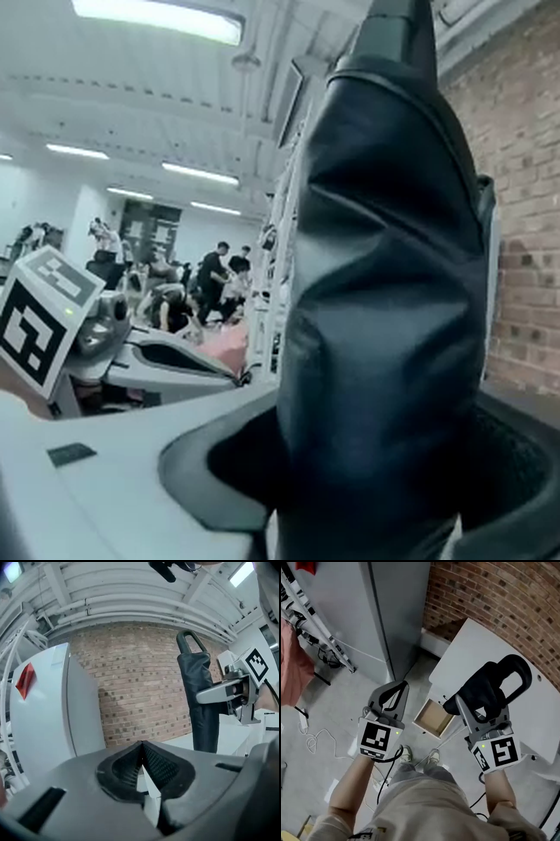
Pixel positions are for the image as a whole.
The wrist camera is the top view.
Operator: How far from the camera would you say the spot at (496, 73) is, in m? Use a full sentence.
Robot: The spot at (496, 73) sits 0.660 metres from the camera.
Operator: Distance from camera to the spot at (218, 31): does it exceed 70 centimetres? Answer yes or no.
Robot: yes
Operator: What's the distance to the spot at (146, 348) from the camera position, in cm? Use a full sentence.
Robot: The distance between the lens and the spot at (146, 348) is 24.1 centimetres.
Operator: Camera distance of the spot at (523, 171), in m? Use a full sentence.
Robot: In camera coordinates, the spot at (523, 171) has a depth of 0.580 metres.
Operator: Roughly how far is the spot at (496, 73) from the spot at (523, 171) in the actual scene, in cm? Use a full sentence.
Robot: Going straight from the spot at (496, 73) to the spot at (523, 171) covers 56.0 centimetres.
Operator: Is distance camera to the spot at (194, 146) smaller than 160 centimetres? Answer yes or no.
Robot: no
